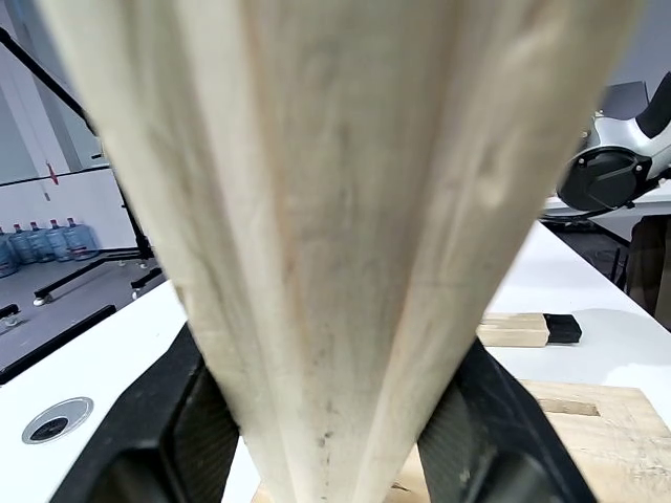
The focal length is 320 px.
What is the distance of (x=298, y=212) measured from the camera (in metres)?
0.040

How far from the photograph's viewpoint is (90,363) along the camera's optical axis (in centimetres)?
39.6

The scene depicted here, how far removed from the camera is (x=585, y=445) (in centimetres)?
19.3

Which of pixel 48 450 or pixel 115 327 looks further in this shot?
pixel 115 327

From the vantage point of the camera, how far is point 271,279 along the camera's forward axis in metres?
0.046

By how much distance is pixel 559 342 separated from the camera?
12.64 inches

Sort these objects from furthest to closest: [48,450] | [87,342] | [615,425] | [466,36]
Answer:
1. [87,342]
2. [48,450]
3. [615,425]
4. [466,36]

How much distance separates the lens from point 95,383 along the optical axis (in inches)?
14.08

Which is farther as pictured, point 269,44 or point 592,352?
point 592,352

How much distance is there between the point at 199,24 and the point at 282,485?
0.317ft

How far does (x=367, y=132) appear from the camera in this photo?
0.114 feet

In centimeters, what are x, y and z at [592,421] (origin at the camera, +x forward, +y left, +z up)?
(20.8, -16.9, -9.6)

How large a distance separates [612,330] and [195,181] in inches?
16.82

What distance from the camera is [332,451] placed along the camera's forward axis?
0.071 metres

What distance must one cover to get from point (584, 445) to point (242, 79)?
260mm

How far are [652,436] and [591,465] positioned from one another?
50mm

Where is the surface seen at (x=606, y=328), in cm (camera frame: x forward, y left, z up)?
(33.5, -28.5, -5.6)

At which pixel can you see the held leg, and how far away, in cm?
[336, 210], 4.0 cm
